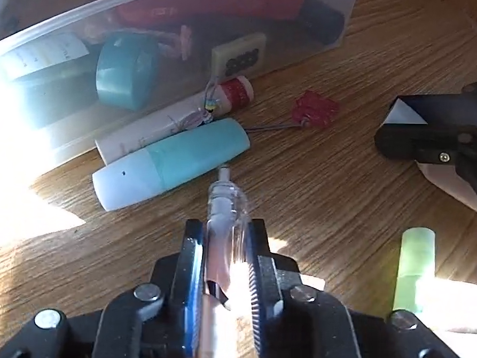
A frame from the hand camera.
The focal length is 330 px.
breadth of the teal bottle: 0.9 inches
object length the teal bottle: 2.8 inches
closer one (the teal bottle, the green tube seen at <414, 273>): The green tube
viewer distance to the white tube seen at <174, 123>: 6.0 inches
